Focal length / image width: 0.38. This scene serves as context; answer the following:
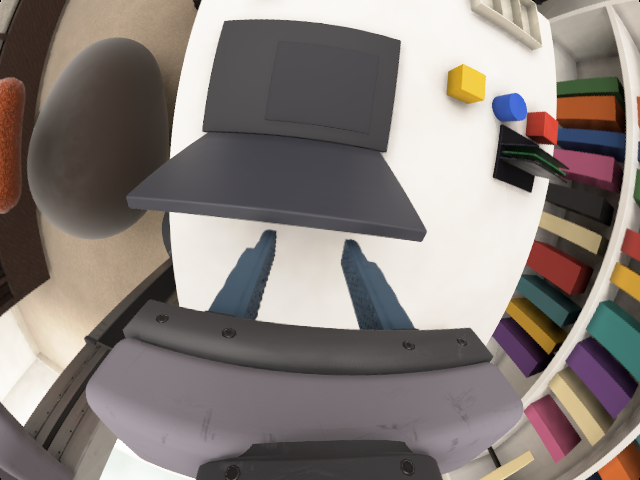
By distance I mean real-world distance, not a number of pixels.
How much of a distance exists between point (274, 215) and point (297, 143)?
0.15 m

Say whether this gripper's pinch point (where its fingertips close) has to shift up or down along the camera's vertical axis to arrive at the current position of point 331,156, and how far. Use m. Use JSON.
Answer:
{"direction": "up", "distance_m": 0.099}

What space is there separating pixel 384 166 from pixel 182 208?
21.2cm

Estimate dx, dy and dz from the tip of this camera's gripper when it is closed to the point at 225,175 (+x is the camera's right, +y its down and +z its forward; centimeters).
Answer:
(-7.1, -6.1, -2.1)

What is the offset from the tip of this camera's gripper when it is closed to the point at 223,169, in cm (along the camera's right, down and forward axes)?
(-7.7, -6.9, -1.2)

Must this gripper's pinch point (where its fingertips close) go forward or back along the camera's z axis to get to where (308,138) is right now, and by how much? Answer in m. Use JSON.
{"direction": "forward", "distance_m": 0.089}

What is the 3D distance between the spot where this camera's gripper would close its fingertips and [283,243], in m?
0.16

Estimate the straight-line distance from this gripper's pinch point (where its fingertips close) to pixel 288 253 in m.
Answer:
0.16

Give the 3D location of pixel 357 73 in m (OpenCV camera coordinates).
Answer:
(0.050, -0.223, 0.266)

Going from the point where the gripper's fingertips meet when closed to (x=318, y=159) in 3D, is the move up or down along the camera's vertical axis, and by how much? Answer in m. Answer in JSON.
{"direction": "up", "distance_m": 0.091}

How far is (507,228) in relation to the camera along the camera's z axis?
370 mm

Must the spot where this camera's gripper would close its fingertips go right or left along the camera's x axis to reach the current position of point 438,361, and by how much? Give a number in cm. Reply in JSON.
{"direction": "right", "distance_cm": 4.8}

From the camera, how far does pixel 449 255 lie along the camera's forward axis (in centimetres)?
38.1

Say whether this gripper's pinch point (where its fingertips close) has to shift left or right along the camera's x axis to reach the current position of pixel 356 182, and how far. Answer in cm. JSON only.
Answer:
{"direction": "right", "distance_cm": 4.2}

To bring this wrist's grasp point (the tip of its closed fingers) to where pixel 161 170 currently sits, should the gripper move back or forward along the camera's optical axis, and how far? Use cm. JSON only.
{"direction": "back", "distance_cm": 2.4}

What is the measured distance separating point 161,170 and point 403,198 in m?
0.22

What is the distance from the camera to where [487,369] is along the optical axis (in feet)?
0.19

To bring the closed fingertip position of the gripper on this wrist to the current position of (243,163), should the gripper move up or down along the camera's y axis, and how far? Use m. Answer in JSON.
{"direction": "up", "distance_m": 0.078}

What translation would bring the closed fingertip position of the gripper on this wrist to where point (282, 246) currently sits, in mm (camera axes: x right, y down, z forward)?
(-48, 3, 153)

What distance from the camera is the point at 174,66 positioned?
0.79 metres
